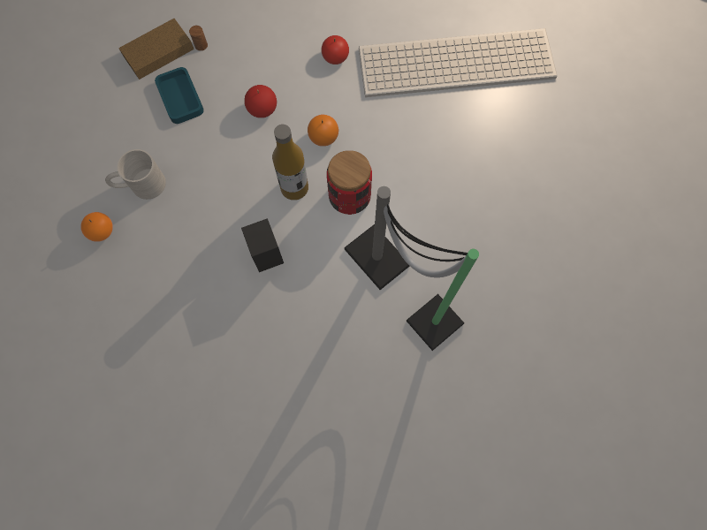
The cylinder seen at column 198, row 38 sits 1.38 m from the camera.
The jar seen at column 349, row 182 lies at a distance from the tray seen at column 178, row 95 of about 0.49 m.
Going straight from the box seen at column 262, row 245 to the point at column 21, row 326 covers 0.51 m.
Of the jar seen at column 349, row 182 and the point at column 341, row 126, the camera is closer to the jar seen at column 349, row 182.
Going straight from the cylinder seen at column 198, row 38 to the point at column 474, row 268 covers 0.79 m.
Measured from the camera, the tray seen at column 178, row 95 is 1.38 m away.
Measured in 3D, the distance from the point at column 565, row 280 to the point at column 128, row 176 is 0.93 m.
